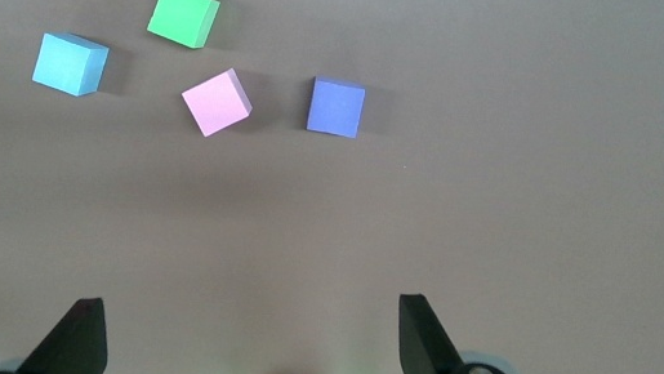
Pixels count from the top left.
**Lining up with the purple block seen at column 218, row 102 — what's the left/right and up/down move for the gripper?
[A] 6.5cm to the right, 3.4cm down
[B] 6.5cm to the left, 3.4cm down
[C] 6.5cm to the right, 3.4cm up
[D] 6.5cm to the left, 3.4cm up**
[D]

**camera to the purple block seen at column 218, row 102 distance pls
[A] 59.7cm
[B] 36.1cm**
[A]

